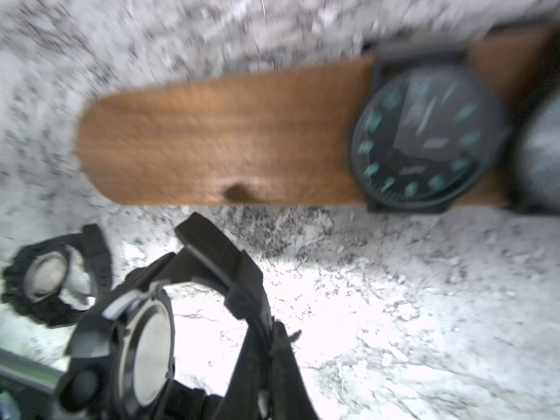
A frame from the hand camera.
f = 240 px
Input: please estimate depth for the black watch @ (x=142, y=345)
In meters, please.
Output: Around 0.087 m.
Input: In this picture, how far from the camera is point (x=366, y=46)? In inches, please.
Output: The camera is 6.3 in from point (x=366, y=46).
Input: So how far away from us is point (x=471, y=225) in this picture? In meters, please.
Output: Roughly 0.153 m.
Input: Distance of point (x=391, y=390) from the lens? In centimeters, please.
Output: Roughly 16.6 cm from the viewpoint.
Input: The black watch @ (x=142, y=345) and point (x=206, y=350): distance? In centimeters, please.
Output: roughly 12.4 cm
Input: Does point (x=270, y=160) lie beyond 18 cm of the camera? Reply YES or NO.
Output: NO.
